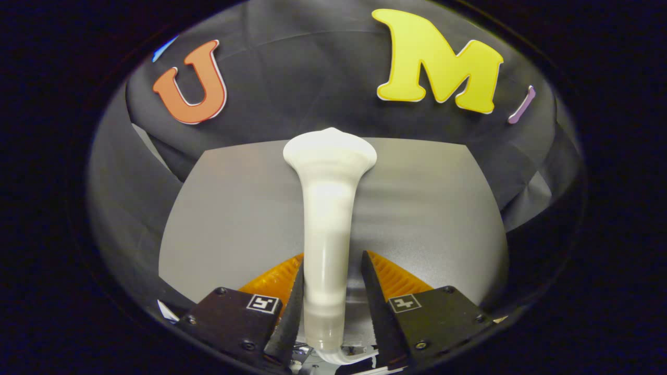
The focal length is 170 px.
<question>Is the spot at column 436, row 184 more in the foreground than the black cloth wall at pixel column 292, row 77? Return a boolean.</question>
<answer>True</answer>
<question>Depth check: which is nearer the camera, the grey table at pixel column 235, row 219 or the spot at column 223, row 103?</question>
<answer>grey table at pixel column 235, row 219</answer>
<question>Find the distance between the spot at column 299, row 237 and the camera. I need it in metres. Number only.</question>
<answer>0.141</answer>
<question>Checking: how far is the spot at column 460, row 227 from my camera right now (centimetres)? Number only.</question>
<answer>13.3</answer>
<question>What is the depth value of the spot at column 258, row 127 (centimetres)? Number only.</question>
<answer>37.4</answer>
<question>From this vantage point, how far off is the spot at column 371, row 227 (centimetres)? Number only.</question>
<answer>14.3</answer>
